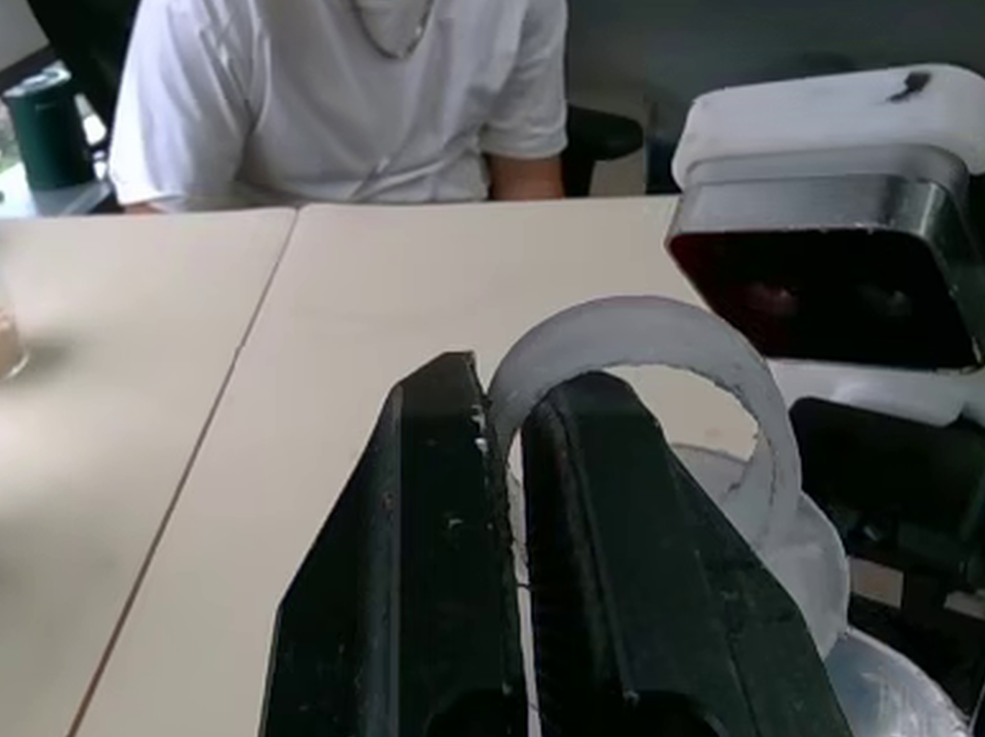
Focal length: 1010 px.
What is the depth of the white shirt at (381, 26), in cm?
96.3
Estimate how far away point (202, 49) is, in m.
0.924
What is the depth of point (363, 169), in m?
0.988
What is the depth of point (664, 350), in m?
0.087
